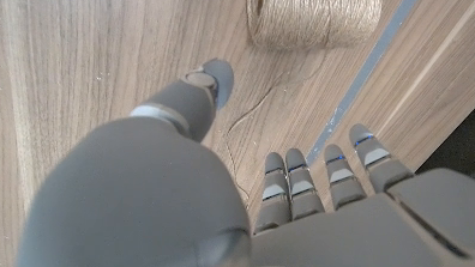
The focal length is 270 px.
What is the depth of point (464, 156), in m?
0.477
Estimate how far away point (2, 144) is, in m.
0.275
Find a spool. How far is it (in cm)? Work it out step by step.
Location: (313, 7)
Edges: (247, 1), (380, 1)
Apparent span = 380 - 247 = 133 px
Actual span ≈ 11.7 cm
Distance = focal length * actual span / apparent span = 270 * 11.7 / 133 = 23.8 cm
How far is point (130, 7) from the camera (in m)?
0.235
